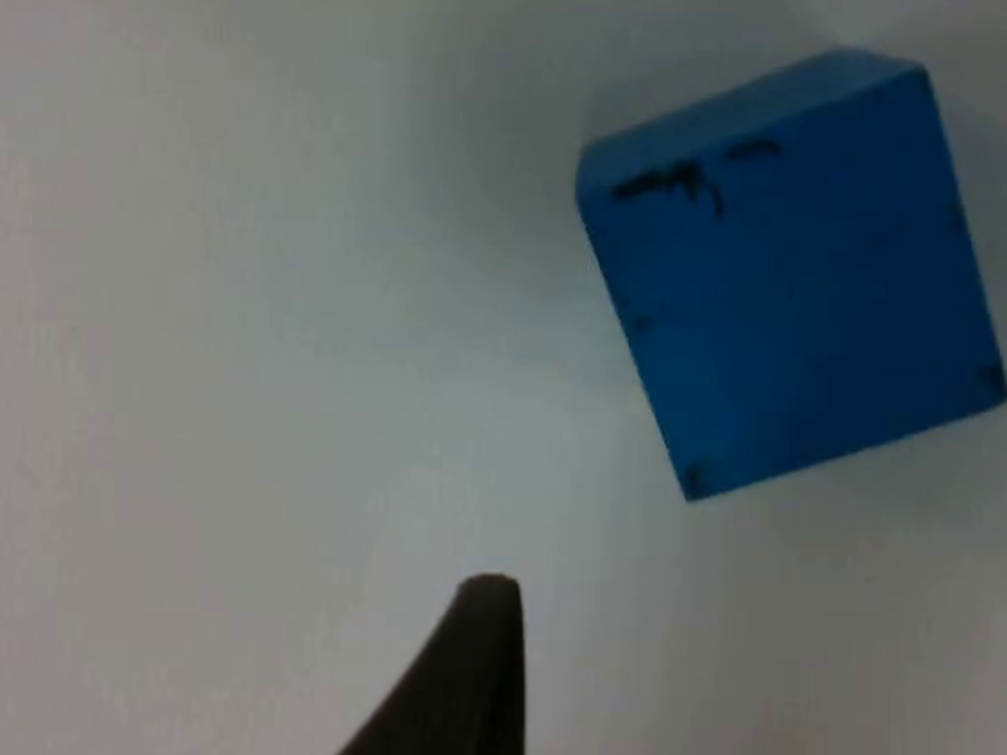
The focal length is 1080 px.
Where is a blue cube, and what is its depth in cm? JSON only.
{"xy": [797, 275], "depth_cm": 15.1}
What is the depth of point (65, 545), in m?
0.23
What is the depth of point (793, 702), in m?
0.23
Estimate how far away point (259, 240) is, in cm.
20.3
